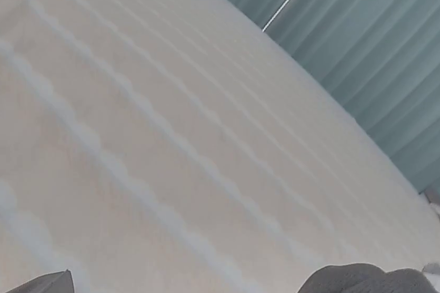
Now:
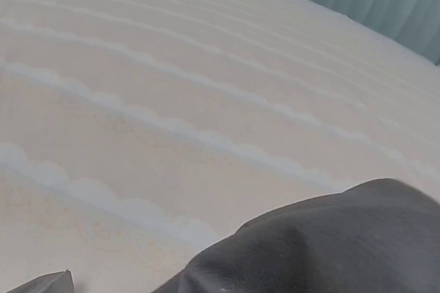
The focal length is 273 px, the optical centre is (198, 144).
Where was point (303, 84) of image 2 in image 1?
[282, 185]
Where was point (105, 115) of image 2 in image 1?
[77, 153]
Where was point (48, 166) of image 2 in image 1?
[2, 185]
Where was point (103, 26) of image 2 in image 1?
[121, 52]
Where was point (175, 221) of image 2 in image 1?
[97, 290]
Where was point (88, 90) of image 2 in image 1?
[75, 118]
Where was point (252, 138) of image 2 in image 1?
[207, 228]
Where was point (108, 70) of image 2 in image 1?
[103, 103]
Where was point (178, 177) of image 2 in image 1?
[118, 246]
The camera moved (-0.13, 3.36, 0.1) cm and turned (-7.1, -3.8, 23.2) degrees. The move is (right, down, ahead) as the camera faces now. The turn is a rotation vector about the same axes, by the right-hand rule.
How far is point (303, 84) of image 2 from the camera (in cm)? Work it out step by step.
In image 1: (282, 185)
Lens distortion: too large to triangulate
Estimated depth ~ 30.5 cm
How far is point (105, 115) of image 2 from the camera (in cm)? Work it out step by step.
In image 1: (77, 153)
Lens distortion: too large to triangulate
Estimated depth ~ 18.3 cm
